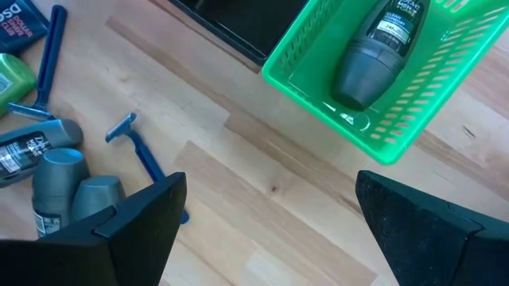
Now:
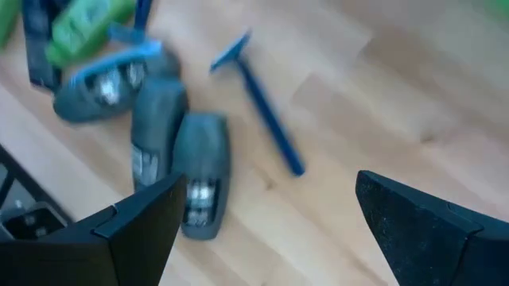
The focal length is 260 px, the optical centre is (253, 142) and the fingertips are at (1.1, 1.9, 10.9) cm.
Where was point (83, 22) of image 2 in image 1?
out of view
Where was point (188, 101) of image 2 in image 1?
[88, 165]
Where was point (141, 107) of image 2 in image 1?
[39, 178]
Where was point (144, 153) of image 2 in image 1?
[44, 218]
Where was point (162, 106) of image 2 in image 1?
[60, 175]
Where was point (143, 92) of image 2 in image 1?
[42, 164]
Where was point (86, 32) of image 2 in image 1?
out of view
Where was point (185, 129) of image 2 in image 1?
[82, 194]
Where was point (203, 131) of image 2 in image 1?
[96, 195]
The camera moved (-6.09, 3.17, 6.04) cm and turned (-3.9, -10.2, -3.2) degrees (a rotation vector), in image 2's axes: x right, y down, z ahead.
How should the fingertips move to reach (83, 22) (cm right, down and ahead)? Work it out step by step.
Same point in image 1: out of view, so can't triangulate
Depth by eye ≈ 22.1 cm
Right of the camera ≈ -14.7 cm
Down from the camera ≈ -10.3 cm
Offset = (right, down, depth) - fingertips = (-14.7, -10.3, 22.1) - (1.1, 1.9, 10.9) = (-15.8, -12.2, 11.2) cm
If I closed now, would that point be between the fingertips? no
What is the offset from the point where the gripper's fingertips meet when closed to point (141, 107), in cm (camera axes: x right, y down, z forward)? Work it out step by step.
Same point in image 1: (39, 178)
Lens distortion: small
With the camera's turn undone = (39, 178) rotated by (3.9, 10.2, 3.2) degrees = (107, 148)
Parallax in y = 148 - 107 = 41 px
Pixels from centre = 148 - 142 = 6 px
Depth = (focal length × move down - pixels from centre × move ahead) / parallax = (260 × 3.17 - 6 × 6.04) / 41 = (824.2 - 36.24) / 41 = 787.96 / 41 = 19.2 cm
Right of the camera = (x - centre x) × depth / focal length = (141 - 253) × 19.2 / 260 = -8.3 cm
Down from the camera = (y - centre y) × depth / focal length = (107 - 142) × 19.2 / 260 = -2.6 cm
Offset = (right, down, depth) - fingertips = (-8.3, -2.6, 19.2) - (1.1, 1.9, 10.9) = (-9.4, -4.5, 8.3) cm
If I closed now, would that point be between the fingertips? no
